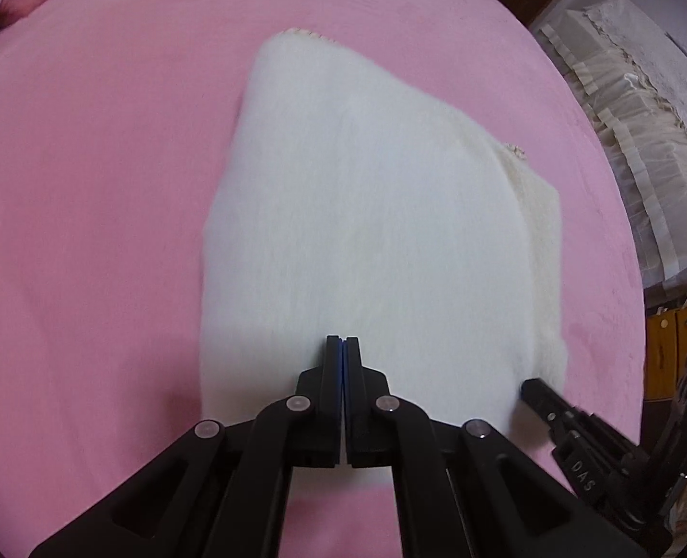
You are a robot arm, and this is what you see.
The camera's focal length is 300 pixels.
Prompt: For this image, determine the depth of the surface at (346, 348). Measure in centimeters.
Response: 12.5 cm

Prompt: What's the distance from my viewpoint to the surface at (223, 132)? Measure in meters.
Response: 0.166 m

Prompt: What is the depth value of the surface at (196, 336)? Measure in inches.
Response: 5.3 in

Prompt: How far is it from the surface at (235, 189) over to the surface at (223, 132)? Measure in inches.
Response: 1.9 in

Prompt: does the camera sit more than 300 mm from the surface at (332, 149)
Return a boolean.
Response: false

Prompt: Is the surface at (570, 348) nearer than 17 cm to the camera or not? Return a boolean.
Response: false

